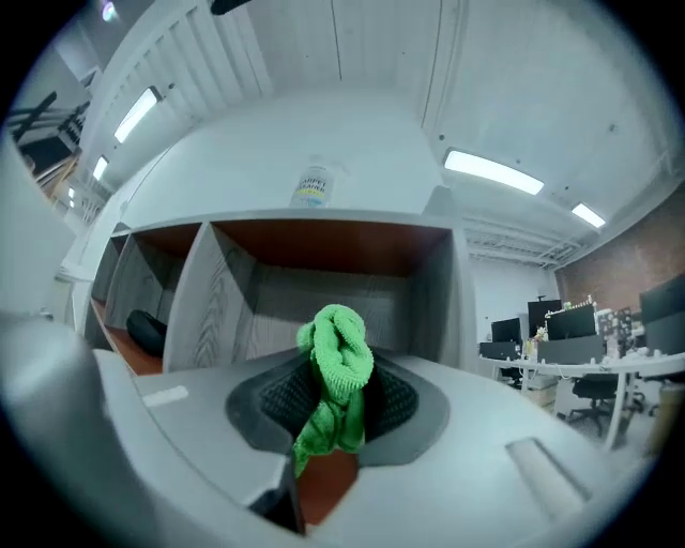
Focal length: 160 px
In the depth comparison of the cloth @ (337,380) and point (369,207), the closer one is the cloth @ (337,380).
Point (263,140) has a depth from the camera of 467 mm.
Out of point (333,371) and point (361,302), the one further from the camera is point (361,302).
Of point (347,183) and point (340,329), nearest the camera position is point (340,329).
Point (318,242) appears at a camera distance of 172 mm.
A string stretched from point (318,242) to point (369,207) would measure 177 mm.
